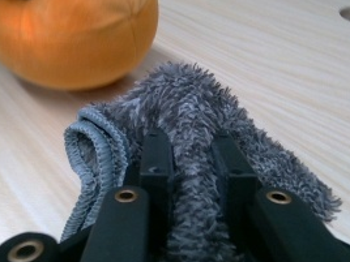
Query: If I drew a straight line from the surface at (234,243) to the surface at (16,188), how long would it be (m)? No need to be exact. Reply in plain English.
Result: Between the surface at (234,243) and the surface at (16,188), the distance is 0.16 metres.
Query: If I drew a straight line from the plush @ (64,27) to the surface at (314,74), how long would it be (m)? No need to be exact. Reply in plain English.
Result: Between the plush @ (64,27) and the surface at (314,74), the distance is 0.22 metres.
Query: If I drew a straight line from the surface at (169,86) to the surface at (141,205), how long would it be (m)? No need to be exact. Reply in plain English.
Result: Between the surface at (169,86) and the surface at (141,205), the distance is 0.06 metres.
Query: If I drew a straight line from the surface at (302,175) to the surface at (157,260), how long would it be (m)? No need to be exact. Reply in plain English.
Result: Between the surface at (302,175) and the surface at (157,260), the distance is 0.06 metres.
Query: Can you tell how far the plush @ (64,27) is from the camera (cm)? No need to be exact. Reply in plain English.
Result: The camera is separated from the plush @ (64,27) by 19 centimetres.
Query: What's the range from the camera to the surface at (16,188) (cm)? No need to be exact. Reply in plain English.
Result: Relative to the camera, the surface at (16,188) sits at a depth of 18 centimetres.
